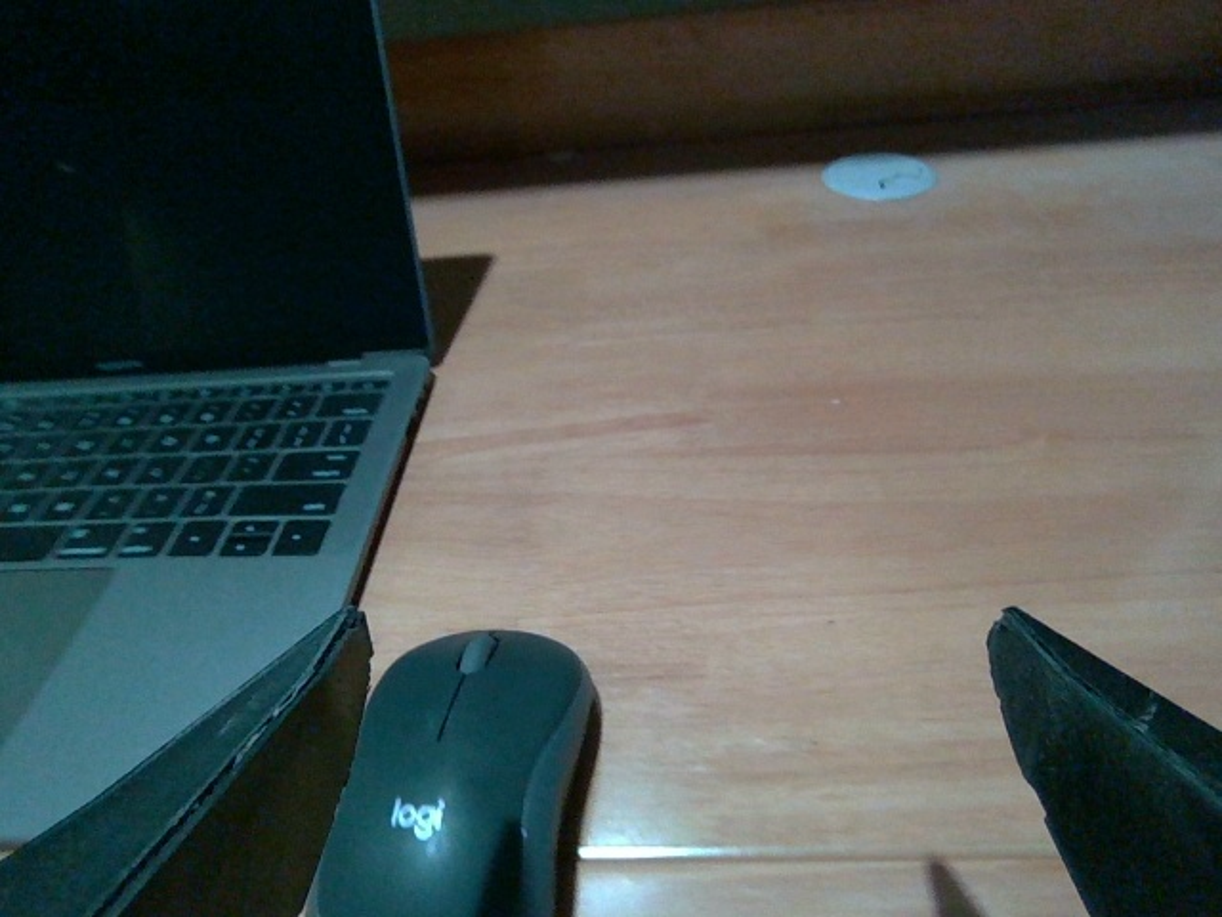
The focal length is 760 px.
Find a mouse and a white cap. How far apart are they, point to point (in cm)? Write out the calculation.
Mouse: at (457, 780), depth ≈ 16.5 cm
White cap: at (879, 178), depth ≈ 48.7 cm
Difference across the image ≈ 32.7 cm
Depth difference = 48.7 - 16.5 = 32.2 cm
Total distance = √(difference across the image² + depth difference²) = √(32.7² + 32.2²) = 45.9 cm
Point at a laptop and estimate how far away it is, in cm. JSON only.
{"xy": [172, 383], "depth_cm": 35.8}
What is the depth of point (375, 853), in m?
0.157
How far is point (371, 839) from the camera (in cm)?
15.9
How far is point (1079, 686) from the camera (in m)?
0.083
